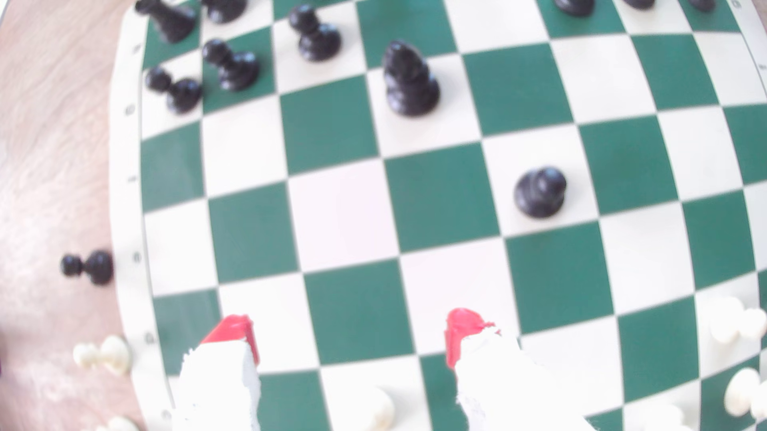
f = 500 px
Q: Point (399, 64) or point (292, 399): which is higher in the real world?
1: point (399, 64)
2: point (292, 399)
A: 1
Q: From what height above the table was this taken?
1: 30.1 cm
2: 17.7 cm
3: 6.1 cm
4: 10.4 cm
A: 2
